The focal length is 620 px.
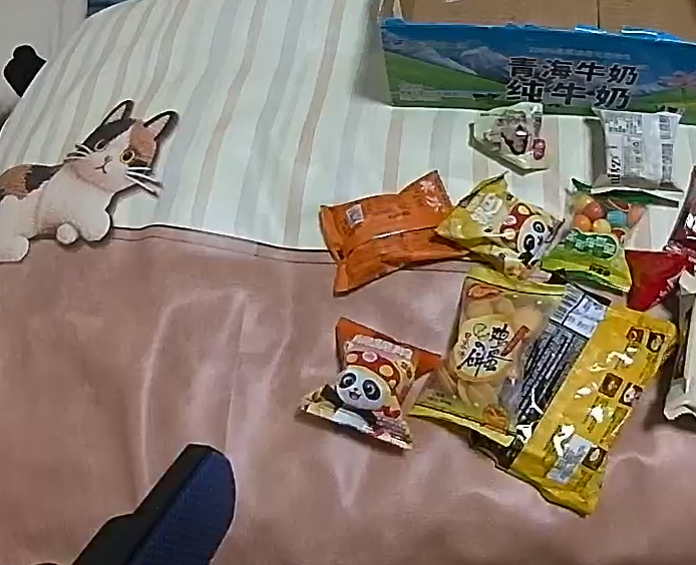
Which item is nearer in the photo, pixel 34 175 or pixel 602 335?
pixel 602 335

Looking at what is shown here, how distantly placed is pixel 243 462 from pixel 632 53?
428mm

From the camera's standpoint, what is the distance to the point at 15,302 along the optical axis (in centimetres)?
49.4

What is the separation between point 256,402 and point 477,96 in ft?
1.017

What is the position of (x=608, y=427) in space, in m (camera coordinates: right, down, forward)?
(0.176, 0.102, 0.391)

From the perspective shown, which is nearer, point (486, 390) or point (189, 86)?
point (486, 390)

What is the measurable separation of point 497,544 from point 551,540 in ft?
0.127

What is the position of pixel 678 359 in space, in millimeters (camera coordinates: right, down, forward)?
(234, 57, 395)

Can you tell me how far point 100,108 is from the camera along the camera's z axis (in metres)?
0.566

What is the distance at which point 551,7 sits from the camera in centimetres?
55.6

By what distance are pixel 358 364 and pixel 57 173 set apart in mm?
340

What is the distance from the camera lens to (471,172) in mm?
504

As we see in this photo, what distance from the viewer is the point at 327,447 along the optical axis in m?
0.437

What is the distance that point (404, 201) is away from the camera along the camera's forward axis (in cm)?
48.7

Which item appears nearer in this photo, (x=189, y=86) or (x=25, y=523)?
(x=25, y=523)

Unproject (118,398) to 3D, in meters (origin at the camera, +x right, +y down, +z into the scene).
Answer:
(-0.180, 0.088, 0.449)

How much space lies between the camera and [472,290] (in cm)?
46.1

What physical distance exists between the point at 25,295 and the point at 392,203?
1.088 ft

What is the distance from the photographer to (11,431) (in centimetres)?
45.5

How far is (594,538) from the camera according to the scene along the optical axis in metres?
0.395

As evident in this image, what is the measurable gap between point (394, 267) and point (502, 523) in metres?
0.210
